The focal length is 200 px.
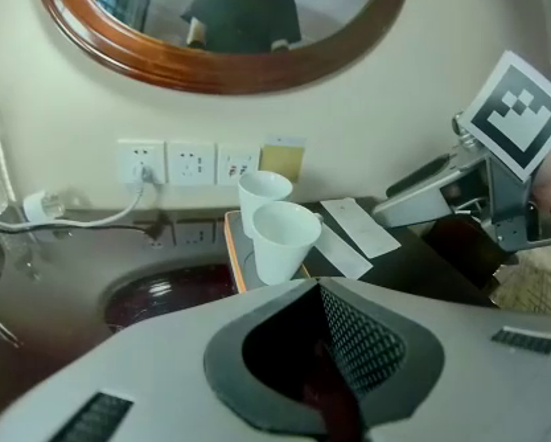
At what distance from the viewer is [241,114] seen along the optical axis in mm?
354

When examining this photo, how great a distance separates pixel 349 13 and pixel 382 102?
24.7cm

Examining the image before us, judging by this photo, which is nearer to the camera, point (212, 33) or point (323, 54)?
point (212, 33)

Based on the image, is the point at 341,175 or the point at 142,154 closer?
the point at 142,154

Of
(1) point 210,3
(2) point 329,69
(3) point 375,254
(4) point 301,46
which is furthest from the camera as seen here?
(3) point 375,254

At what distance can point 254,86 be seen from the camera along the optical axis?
1.005 ft

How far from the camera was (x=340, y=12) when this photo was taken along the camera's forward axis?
247mm

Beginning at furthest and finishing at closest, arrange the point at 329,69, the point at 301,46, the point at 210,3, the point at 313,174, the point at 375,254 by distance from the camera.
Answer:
the point at 313,174, the point at 375,254, the point at 329,69, the point at 301,46, the point at 210,3

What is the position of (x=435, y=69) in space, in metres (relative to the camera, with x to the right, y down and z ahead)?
(0.493, -0.463, 0.378)

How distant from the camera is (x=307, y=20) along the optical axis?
251mm

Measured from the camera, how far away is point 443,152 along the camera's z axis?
25.23 inches

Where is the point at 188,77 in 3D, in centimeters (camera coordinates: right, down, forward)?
(-15.4, -22.2, 26.8)

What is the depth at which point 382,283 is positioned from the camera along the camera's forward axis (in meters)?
0.34

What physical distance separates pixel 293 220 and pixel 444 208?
18.2 cm

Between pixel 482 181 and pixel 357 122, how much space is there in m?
0.41

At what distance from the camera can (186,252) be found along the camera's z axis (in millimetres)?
524

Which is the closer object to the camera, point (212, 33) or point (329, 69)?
point (212, 33)

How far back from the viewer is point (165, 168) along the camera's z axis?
373mm

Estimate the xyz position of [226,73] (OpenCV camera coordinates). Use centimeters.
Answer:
(-9.4, -24.1, 28.1)

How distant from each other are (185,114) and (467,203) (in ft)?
1.40

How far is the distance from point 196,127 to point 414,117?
2.049 feet

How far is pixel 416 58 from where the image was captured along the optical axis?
348 mm

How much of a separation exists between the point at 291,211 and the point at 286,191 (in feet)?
0.18
